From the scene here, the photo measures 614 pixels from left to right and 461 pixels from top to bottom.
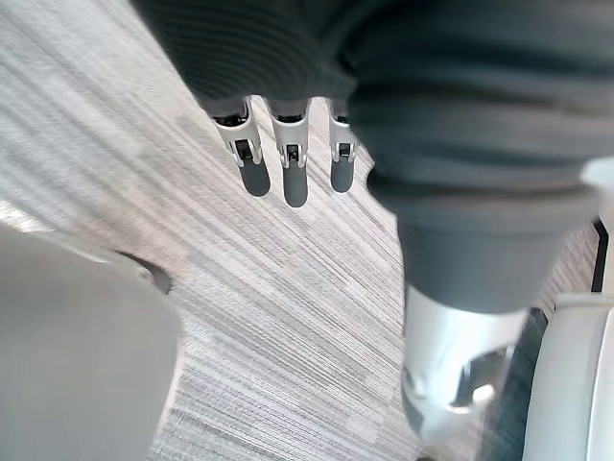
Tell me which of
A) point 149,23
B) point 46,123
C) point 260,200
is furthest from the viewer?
point 260,200

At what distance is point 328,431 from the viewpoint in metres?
0.629

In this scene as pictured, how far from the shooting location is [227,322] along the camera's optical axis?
1.758ft

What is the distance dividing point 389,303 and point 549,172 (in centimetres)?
73.6

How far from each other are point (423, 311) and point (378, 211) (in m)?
0.691

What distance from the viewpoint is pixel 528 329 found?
3.378ft

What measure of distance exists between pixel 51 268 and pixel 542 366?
1.113 meters

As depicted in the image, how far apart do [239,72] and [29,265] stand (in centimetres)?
21.3

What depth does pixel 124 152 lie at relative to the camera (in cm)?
46.8

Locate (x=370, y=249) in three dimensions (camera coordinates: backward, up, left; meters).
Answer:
(-0.726, -0.024, -0.140)

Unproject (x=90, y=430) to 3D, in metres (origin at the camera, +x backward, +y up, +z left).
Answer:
(-0.132, -0.087, 0.103)

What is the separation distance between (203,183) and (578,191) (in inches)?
21.51

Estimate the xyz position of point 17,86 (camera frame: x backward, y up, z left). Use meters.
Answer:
(-0.403, 0.215, 0.420)

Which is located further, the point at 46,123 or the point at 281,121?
the point at 46,123

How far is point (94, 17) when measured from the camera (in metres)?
0.458

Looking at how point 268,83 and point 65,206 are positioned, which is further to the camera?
point 65,206

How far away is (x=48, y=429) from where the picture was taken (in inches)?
4.48

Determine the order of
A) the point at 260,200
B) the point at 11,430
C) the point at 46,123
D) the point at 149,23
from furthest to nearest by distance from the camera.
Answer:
the point at 260,200
the point at 46,123
the point at 11,430
the point at 149,23

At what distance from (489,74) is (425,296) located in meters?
0.046

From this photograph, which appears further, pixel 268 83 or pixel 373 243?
pixel 373 243

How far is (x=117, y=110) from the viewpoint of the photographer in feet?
1.532

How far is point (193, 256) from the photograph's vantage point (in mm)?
511

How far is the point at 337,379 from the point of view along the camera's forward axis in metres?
0.650
